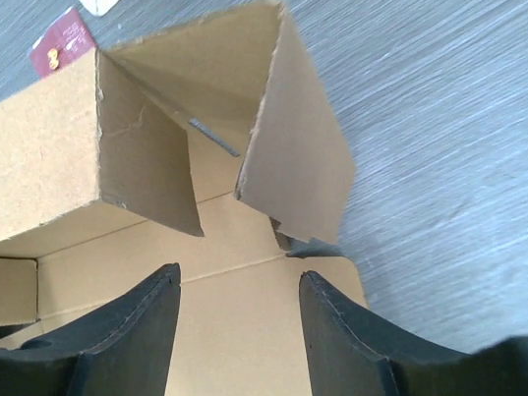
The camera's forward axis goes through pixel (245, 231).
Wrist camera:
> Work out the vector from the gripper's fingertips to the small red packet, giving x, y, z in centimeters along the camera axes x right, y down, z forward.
-16.7, -20.1, 21.5
